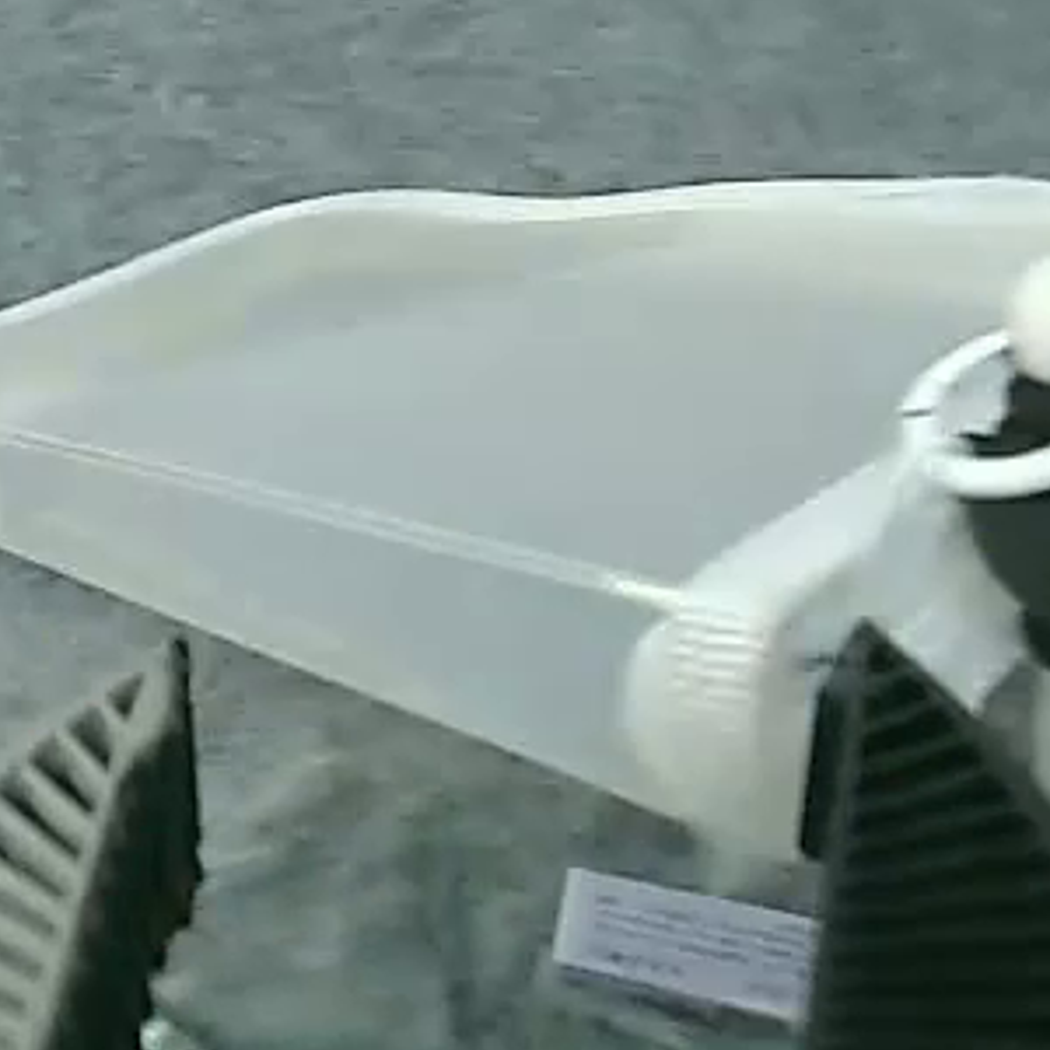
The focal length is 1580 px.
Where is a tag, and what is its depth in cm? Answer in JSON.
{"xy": [687, 946], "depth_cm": 25.2}
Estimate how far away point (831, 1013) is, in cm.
8.3
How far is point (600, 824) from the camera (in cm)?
26.7
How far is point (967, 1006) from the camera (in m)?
0.08
